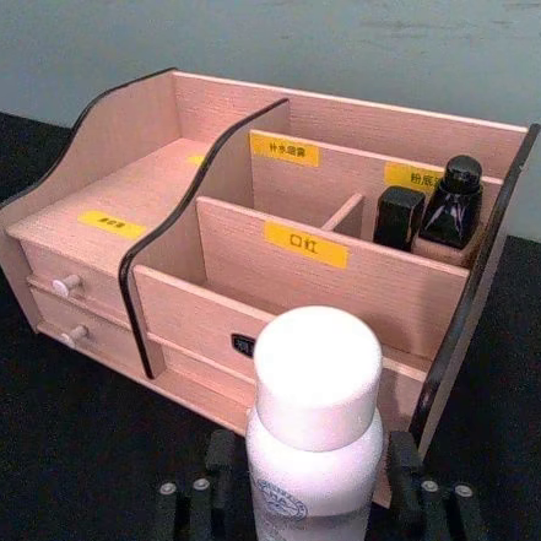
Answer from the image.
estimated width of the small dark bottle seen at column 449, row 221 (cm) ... 2.2
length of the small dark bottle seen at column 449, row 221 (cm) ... 4.2
